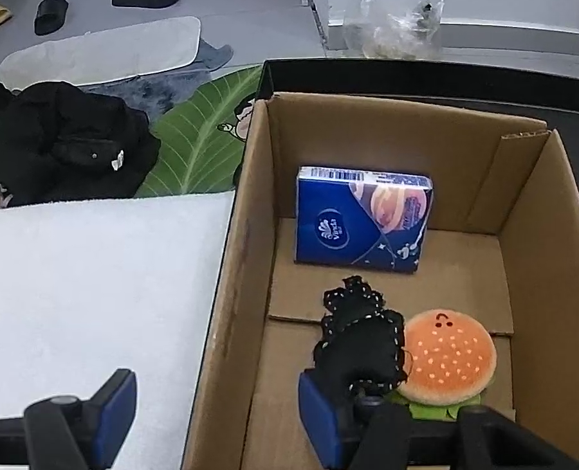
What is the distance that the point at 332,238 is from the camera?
25.4 cm

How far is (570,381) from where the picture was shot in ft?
0.57

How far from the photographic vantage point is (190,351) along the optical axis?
0.849 ft

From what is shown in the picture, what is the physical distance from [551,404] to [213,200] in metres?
0.24

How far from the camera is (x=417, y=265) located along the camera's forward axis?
0.26m

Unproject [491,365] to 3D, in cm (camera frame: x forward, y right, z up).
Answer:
(20.9, 9.9, -6.0)

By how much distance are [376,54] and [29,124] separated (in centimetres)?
76.5

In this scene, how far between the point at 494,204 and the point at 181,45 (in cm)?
117.1

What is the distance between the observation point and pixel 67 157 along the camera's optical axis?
830 mm

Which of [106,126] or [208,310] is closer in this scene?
[208,310]

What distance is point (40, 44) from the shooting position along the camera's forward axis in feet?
4.45

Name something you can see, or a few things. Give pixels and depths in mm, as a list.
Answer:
- cardboard box (573, 249): 186 mm
- orange burger plush (451, 358): 208 mm
- blue tissue pack (364, 220): 246 mm

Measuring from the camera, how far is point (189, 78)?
1.14 m

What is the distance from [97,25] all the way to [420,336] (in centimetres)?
154.5

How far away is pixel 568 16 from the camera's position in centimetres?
109.3

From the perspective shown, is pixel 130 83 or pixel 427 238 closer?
pixel 427 238

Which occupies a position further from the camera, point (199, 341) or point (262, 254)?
point (199, 341)

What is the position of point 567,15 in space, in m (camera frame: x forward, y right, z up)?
(1.089, 0.815, 0.627)
